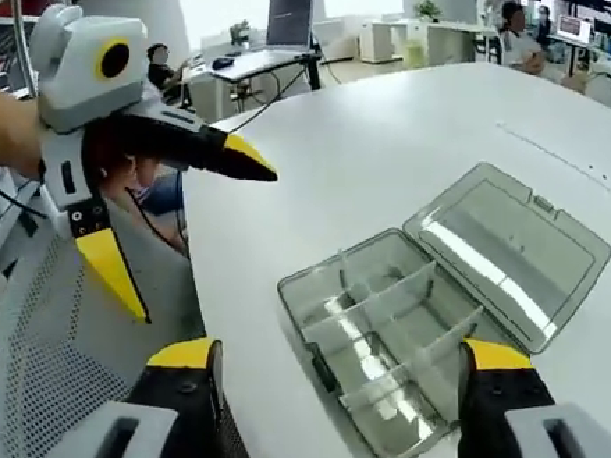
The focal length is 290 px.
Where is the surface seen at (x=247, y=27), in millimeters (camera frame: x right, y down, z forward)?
(-623, -1974, 2362)

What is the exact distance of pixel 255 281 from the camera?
0.972ft

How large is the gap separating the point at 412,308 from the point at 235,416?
17.4 cm

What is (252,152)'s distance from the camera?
0.196 m

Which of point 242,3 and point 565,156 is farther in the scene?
point 242,3

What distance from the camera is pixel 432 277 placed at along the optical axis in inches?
8.56

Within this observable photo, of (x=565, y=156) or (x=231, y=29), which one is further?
(x=231, y=29)

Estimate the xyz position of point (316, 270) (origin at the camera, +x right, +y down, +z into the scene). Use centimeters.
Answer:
(0.9, 3.3, 23.3)

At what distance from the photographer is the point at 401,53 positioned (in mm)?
3796

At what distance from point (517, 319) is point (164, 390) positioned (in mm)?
216

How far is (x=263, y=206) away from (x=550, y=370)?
37.6cm

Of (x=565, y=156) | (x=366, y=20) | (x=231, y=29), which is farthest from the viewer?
(x=366, y=20)

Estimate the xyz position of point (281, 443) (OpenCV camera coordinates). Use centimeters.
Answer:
(-2.1, 15.8, 17.3)

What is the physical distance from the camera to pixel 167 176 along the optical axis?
1122 mm

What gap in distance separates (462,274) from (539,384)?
15.9 centimetres

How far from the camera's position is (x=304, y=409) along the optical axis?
7.54 inches

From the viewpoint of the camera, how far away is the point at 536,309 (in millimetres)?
160

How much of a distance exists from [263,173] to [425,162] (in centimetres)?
30.0

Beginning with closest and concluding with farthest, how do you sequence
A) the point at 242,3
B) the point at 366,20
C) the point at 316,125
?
the point at 316,125 → the point at 242,3 → the point at 366,20

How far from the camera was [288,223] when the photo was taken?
0.357 meters

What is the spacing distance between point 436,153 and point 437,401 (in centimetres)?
36.5

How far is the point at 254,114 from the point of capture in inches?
27.95
